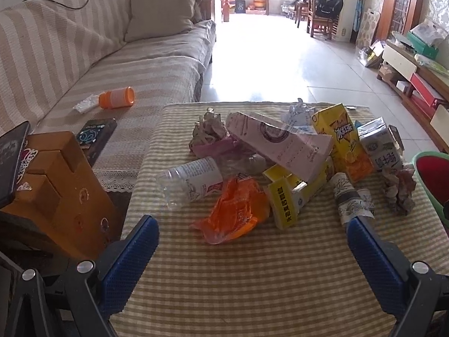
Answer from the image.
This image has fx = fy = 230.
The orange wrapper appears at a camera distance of 0.283 metres.
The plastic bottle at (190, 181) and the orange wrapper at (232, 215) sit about 0.073 metres from each other.
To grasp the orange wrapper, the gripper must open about 0.098 metres.
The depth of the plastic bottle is 0.303 metres.
